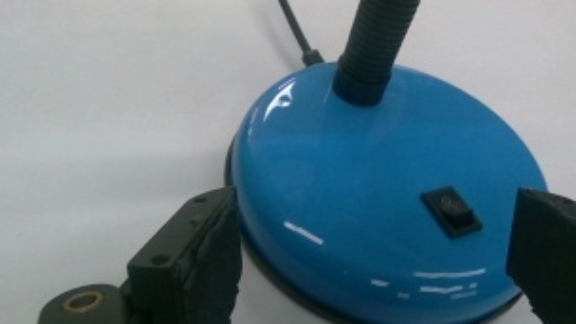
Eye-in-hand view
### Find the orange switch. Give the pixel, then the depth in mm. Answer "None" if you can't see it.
None

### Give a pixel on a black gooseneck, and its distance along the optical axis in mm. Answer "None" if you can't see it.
column 378, row 38, 163 millimetres

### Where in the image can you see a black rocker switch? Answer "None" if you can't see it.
column 451, row 209

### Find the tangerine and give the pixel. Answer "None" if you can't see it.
None

